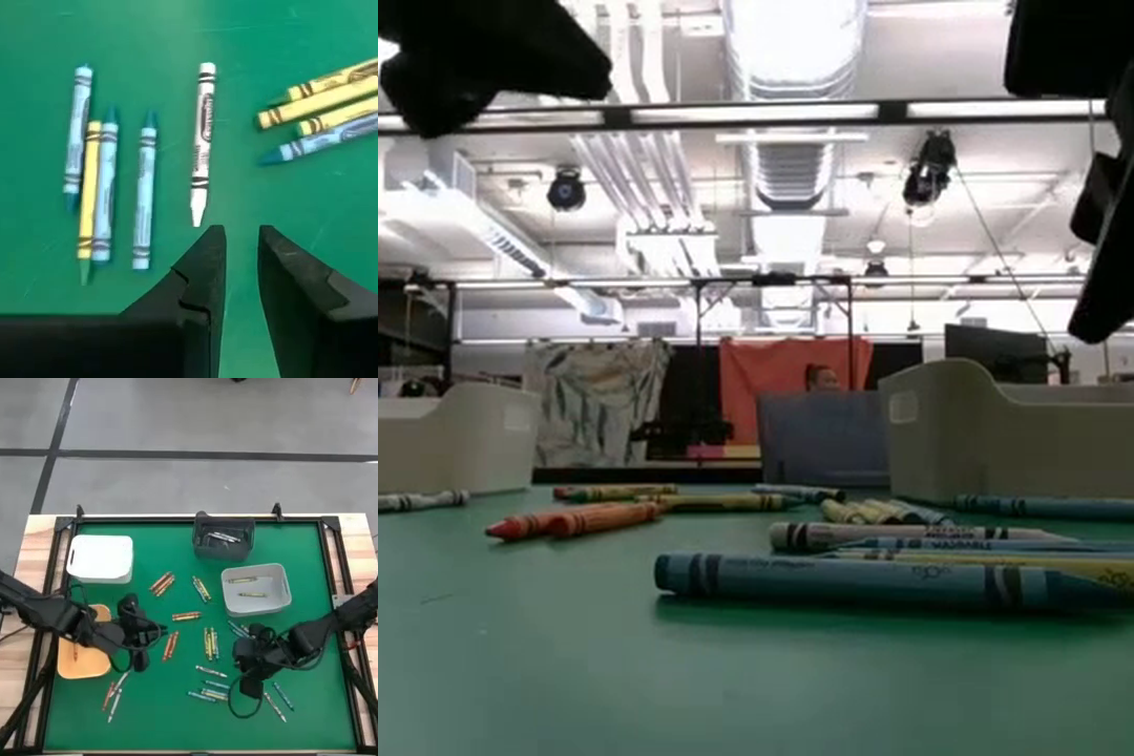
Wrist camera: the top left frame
Relative to the gripper's fingertips, the white crayon seen at x=203, y=142 is positioned 1.7 cm to the left, 1.3 cm up and 8.6 cm forward.
